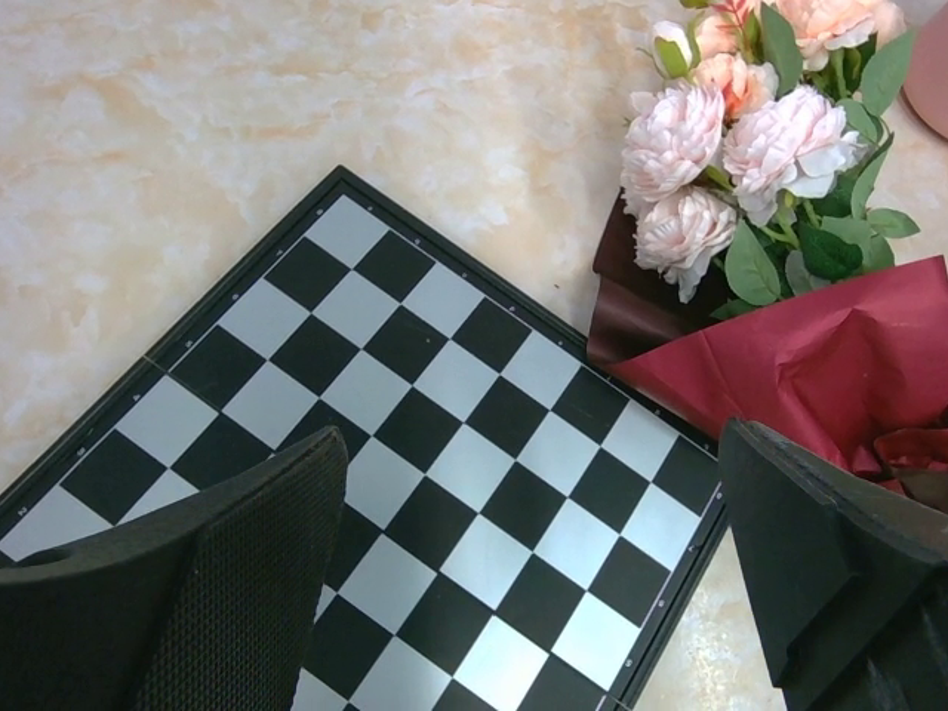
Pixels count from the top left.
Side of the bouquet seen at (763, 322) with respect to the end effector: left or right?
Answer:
Right.
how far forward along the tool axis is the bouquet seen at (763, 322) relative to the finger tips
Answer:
Around 14 centimetres.
